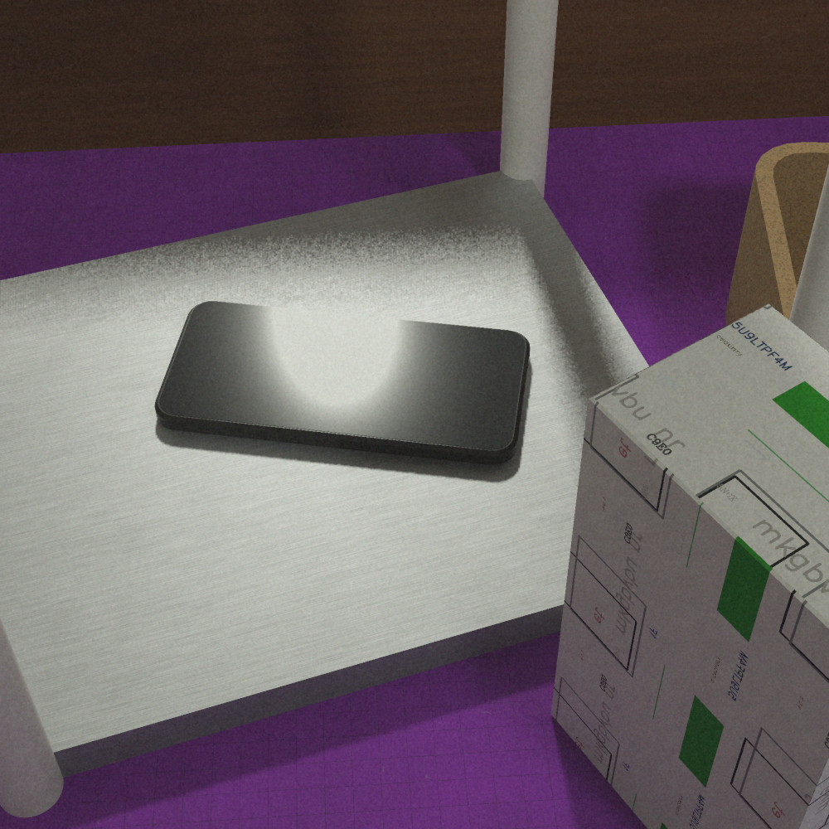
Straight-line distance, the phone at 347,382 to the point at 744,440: 229 mm.
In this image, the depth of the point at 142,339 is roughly 585 mm.
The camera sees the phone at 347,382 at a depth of 556 mm.
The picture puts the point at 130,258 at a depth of 619 mm.
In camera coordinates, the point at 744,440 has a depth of 356 mm.
